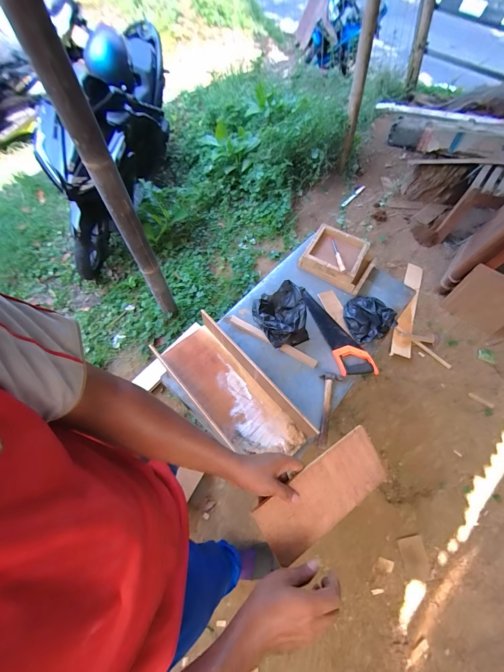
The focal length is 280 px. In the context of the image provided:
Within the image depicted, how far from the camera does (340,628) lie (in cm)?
107.3

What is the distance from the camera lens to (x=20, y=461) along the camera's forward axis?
0.764ft

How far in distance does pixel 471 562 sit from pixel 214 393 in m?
1.374

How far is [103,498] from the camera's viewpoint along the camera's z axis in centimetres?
30.6

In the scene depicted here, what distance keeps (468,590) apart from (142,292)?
216.8 cm

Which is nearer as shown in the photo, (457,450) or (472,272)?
(457,450)

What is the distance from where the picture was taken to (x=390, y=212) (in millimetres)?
2153

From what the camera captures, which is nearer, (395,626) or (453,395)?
(395,626)

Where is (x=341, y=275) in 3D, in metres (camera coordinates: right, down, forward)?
(0.351, -0.238, 1.094)

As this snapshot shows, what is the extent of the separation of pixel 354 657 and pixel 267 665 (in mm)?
344

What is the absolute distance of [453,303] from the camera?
1723mm

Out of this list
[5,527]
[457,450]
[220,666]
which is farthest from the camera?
[457,450]

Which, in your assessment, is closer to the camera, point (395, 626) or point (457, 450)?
point (395, 626)

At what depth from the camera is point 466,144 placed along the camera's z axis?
70.94 inches

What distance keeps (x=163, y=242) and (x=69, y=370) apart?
176.3cm

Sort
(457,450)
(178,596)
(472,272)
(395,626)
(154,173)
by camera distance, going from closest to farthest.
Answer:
1. (178,596)
2. (395,626)
3. (457,450)
4. (472,272)
5. (154,173)

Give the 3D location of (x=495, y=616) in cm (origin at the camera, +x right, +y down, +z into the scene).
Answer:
(100.9, 116.1, 115.0)

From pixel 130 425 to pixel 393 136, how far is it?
2.452 meters

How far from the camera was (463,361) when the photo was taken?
5.362 feet

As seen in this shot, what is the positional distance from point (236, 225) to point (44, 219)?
1.461 m

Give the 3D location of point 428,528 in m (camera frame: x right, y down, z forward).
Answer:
(0.800, 0.873, 1.261)

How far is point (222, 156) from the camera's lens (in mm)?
2128

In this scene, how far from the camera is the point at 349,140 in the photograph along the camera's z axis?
204.8cm
